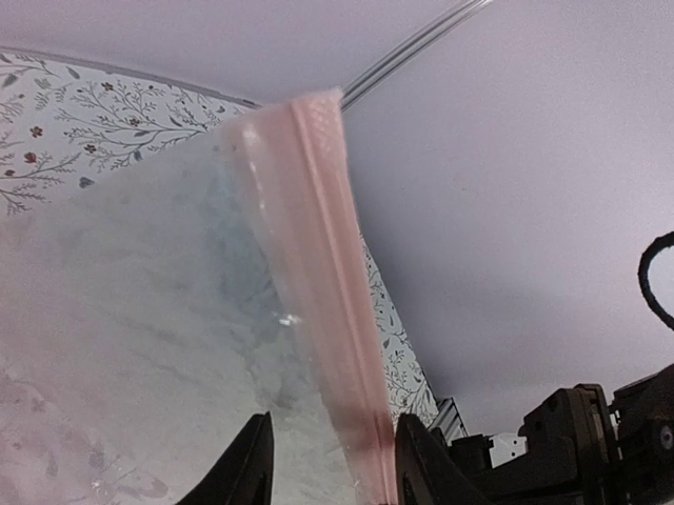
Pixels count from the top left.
Tell me the distance between the camera and the surface at x=456, y=317.
Answer:
~0.714 metres.
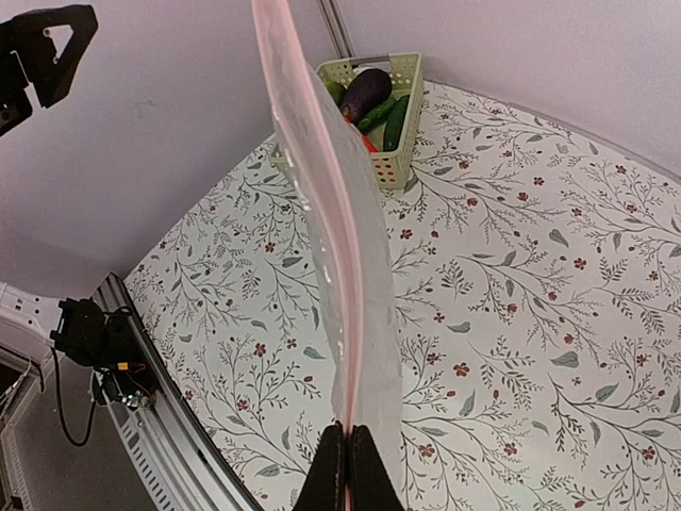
Tell me the distance between the camera and the surface at x=418, y=28.
Answer:
~0.592 metres.
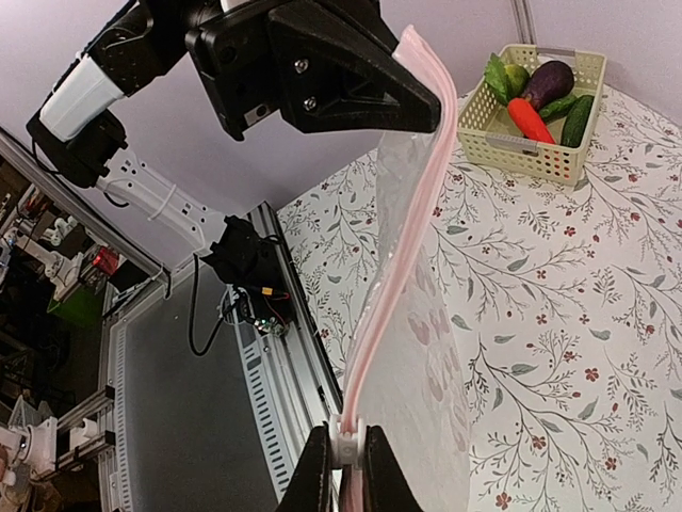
Tell me the distance between the camera and the surface at x=549, y=497.
Answer:
~0.276 metres.
